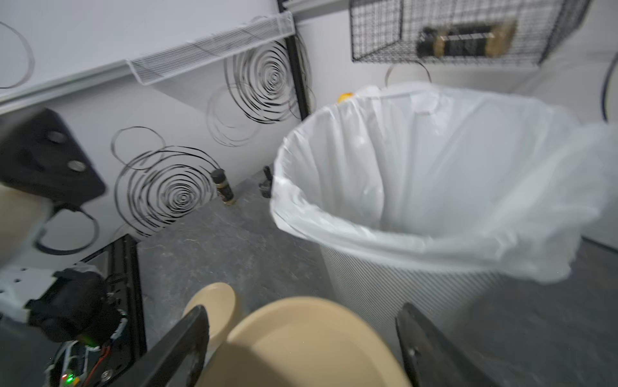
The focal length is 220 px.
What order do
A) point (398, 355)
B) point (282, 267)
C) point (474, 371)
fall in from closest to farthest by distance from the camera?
point (474, 371)
point (398, 355)
point (282, 267)

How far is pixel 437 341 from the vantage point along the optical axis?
71 mm

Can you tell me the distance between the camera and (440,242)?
0.123 metres

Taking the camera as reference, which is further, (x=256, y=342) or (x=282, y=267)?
(x=282, y=267)

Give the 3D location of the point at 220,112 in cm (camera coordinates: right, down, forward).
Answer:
(-27.1, -24.6, 71.0)

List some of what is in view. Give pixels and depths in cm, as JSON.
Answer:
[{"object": "flat tan lid", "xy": [301, 348], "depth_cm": 9.2}]

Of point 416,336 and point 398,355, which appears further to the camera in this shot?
point 398,355

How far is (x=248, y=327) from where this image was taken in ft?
0.317

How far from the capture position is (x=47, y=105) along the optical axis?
0.483 metres

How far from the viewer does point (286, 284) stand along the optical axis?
44.0cm

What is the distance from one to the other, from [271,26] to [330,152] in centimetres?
56.7

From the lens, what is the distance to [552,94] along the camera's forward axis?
36.2 cm

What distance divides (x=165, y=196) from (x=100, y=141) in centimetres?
21.1

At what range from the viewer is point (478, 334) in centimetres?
31.8

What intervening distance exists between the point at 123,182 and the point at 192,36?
0.431 metres

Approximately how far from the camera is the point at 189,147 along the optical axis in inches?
27.26

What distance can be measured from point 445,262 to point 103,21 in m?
0.759

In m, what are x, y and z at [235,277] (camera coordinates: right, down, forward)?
(-0.148, 0.175, 0.478)
